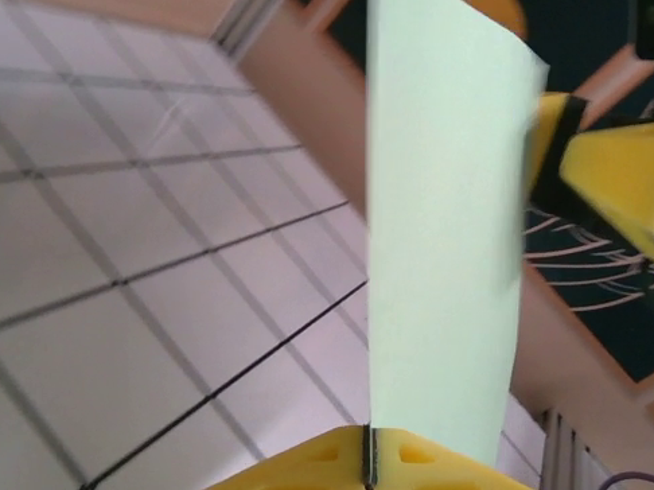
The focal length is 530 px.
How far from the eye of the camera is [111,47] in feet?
1.870

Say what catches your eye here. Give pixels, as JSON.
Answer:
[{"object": "paper", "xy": [446, 205]}]

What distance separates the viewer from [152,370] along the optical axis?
13.53 inches

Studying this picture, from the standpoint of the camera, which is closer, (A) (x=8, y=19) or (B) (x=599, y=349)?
(A) (x=8, y=19)

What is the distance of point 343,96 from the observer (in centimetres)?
78.3

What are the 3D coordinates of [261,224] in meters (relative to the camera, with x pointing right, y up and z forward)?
(-0.065, 0.021, 0.541)

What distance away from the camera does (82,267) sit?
0.361 m

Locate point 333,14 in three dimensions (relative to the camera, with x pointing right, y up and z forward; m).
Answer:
(0.010, 0.330, 0.770)

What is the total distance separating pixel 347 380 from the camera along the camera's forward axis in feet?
1.537

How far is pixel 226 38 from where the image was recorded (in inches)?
32.33

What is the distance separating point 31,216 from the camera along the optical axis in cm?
36.2

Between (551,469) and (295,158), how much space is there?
499 mm

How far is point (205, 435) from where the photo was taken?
0.338 metres

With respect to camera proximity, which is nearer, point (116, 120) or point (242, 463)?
point (242, 463)

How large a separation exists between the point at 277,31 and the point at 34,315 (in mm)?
618

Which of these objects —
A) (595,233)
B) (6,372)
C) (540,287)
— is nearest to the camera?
(595,233)

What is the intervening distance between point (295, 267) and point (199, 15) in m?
0.440

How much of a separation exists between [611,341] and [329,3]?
61.5 centimetres
